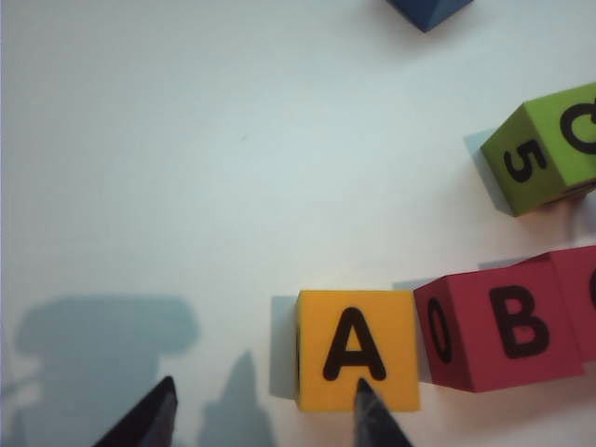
Lining the jaws up with the lime-green cube requires a translation of 12.9 cm to the right and 0.5 cm up.
The side of the gripper that the yellow block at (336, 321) is on is the right.
The distance between the camera and the lime-green cube comes out to 21.8 cm.
